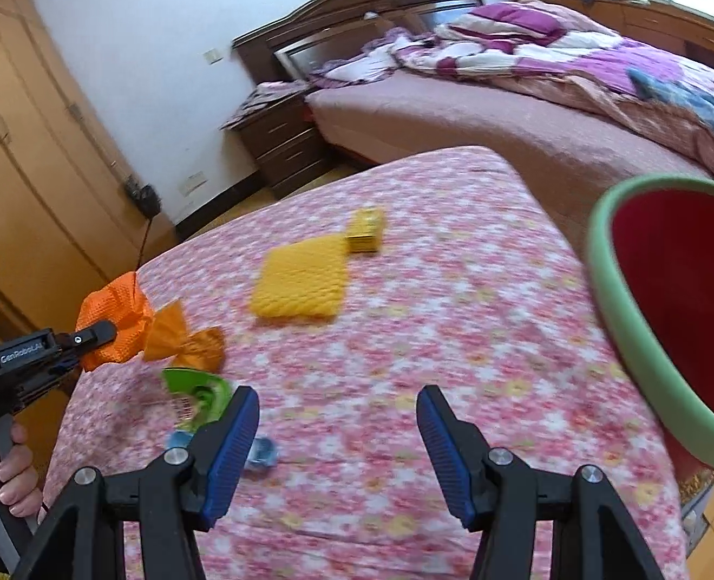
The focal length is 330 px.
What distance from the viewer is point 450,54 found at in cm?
112.3

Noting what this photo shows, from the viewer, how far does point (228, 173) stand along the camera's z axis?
1.940m

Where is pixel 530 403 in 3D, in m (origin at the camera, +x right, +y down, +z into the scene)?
(0.091, 0.057, 0.148)

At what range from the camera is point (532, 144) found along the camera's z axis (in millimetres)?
590

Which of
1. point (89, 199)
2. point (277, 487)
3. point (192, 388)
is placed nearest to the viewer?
point (277, 487)

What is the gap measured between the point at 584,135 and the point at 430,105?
502 mm

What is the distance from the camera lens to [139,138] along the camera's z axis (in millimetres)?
1547

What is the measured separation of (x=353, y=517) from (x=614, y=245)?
0.247 m

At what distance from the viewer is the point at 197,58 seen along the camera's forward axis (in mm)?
1462

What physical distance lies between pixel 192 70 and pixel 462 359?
84.80 inches

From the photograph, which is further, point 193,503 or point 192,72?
point 192,72

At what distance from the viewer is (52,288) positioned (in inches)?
21.23

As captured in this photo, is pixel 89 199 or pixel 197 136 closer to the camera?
pixel 89 199

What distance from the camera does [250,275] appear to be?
325mm

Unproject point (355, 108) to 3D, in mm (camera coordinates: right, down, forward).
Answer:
(3, -744, 1214)

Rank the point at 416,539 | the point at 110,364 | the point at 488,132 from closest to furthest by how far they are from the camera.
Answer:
the point at 416,539, the point at 110,364, the point at 488,132

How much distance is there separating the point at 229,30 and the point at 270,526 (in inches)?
89.44

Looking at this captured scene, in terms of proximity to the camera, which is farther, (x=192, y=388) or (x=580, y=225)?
(x=580, y=225)

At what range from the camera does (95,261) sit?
0.800 meters

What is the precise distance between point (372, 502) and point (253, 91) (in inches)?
85.75

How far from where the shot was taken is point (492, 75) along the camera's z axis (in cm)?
82.0

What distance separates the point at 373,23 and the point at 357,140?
1150mm

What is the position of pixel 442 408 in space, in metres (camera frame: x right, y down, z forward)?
(0.027, 0.037, 0.098)
